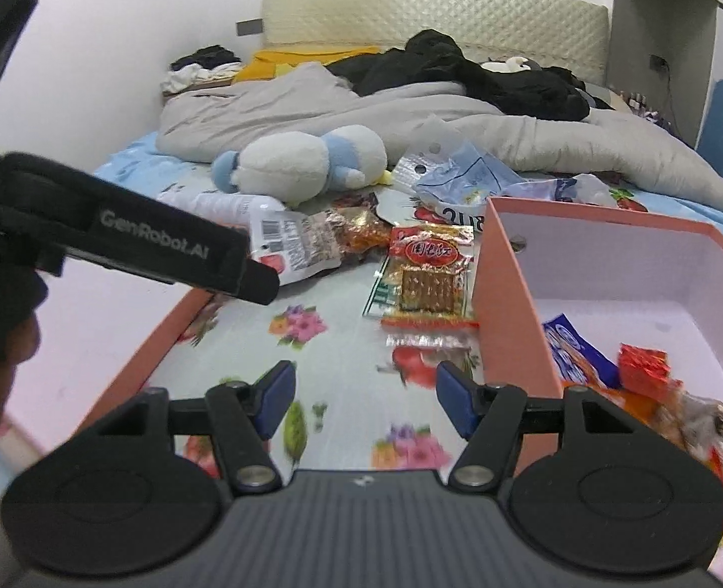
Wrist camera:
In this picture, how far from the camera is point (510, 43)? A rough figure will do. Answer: 144 centimetres or so.
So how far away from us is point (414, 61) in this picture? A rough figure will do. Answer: Looks like 86 centimetres.
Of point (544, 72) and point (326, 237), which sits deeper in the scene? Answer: Point (544, 72), by depth.
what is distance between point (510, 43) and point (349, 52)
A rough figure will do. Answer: approx 81 centimetres
